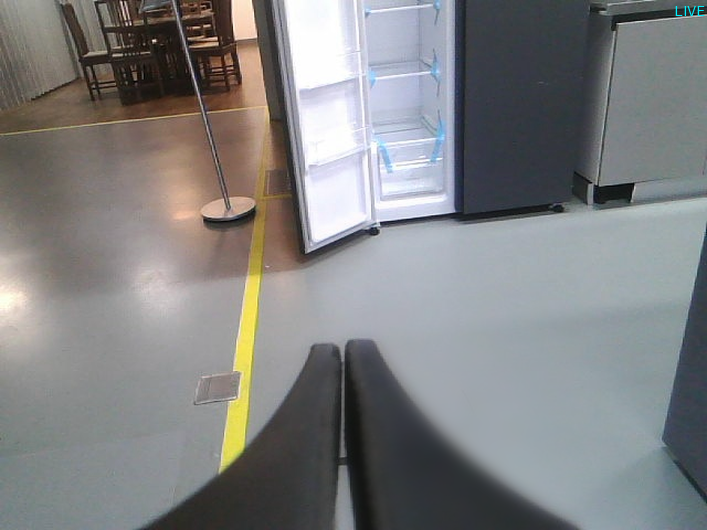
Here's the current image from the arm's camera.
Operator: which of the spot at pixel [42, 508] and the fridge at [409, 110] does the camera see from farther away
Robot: The fridge at [409, 110]
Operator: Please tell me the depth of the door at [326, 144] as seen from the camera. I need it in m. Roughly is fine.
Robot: 2.0 metres
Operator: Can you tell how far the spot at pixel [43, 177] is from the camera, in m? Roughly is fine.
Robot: 3.6 metres
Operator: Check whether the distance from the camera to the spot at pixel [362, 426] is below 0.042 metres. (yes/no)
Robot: No
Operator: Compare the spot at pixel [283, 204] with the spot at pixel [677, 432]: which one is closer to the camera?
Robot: The spot at pixel [677, 432]
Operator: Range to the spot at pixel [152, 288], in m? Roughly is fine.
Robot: 2.1 metres
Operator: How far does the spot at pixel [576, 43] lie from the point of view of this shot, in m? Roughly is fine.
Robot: 2.0 metres
